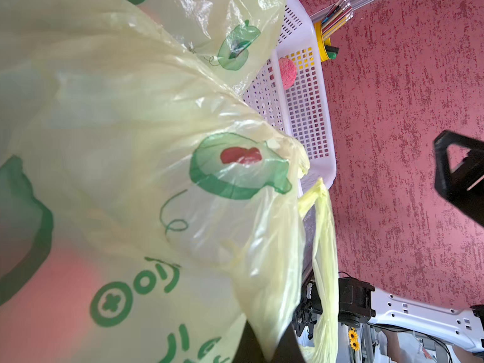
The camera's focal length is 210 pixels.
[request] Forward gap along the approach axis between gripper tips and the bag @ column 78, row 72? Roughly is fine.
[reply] 17 millimeters.
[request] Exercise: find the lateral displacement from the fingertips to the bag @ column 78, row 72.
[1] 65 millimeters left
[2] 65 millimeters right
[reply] [1]
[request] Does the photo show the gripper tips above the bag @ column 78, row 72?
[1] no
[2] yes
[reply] [1]
